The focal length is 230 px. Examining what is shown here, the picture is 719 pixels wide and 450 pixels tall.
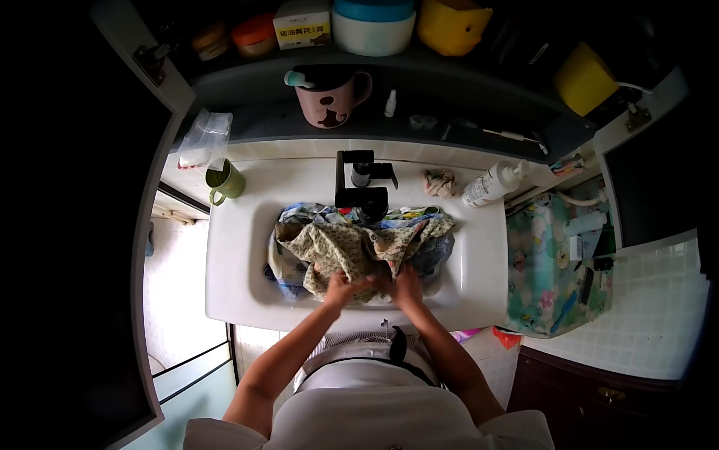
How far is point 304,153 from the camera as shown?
570 millimetres

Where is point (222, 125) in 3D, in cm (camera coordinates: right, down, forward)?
(-25.9, -17.6, 32.9)

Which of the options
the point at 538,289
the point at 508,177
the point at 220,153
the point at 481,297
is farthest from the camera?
the point at 538,289

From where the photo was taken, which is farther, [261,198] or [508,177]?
[261,198]

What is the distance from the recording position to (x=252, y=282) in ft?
1.806

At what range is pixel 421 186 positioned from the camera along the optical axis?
61.7 centimetres

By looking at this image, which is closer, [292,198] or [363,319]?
[363,319]

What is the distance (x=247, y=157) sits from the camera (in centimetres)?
56.2

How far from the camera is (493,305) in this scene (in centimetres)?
58.7

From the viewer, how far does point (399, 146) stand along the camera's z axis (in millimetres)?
552

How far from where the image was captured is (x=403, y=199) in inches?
24.67

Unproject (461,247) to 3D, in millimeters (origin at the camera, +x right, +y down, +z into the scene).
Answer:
(270, 70, 613)

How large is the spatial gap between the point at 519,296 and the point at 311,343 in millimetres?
852

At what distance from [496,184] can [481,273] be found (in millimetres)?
258

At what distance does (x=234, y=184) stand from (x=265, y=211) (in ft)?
0.384

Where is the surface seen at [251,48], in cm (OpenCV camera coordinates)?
(-13.4, -20.3, 18.5)

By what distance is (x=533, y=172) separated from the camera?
503mm

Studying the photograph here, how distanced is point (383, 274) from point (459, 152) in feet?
1.243

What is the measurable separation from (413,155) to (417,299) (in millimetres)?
368

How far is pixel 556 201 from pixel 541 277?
0.296 m

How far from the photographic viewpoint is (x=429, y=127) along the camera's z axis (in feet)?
1.193

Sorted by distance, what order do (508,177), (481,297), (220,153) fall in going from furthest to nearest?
(481,297)
(220,153)
(508,177)
